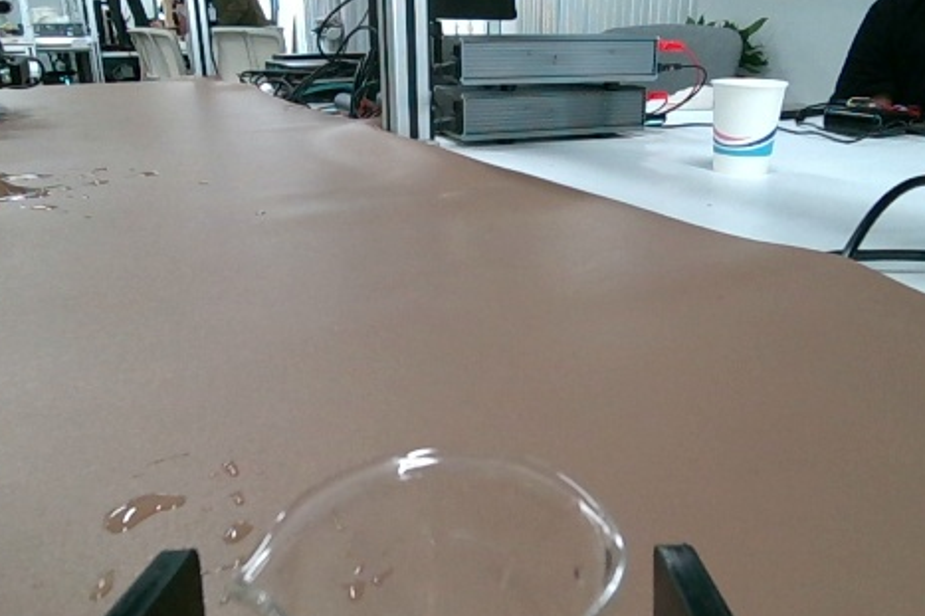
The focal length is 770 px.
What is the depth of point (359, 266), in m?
0.425
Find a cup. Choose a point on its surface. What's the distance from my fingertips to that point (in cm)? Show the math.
Where the fingertips would meet: pixel (431, 555), depth ≈ 16.4 cm
Cup: pixel (434, 589), depth ≈ 18.4 cm
Ahead = object depth - fingertip depth = 18.4 - 16.4 = 2.0 cm
Right of the fingertips ≈ -0.1 cm
Down from the fingertips ≈ 1.6 cm
Total distance = √(ahead² + right² + down²) = √(2.0² + (-0.1)² + 1.6²) = 2.6 cm
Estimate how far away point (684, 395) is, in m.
0.278
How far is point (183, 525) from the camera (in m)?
0.209
